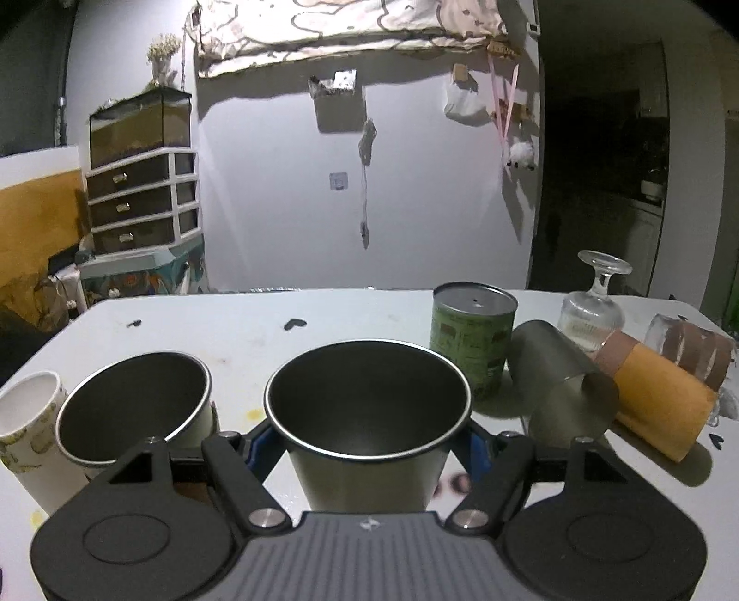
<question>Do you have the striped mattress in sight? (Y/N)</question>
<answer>N</answer>
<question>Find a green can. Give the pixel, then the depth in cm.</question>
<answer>(471, 337), 25.6 cm</answer>
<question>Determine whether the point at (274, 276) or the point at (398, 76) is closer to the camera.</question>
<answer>point at (398, 76)</answer>
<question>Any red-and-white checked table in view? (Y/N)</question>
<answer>N</answer>
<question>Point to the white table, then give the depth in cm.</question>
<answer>(257, 318), 41.8 cm</answer>
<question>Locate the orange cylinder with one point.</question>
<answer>(656, 397)</answer>
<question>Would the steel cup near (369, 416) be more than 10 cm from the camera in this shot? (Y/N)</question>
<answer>Y</answer>
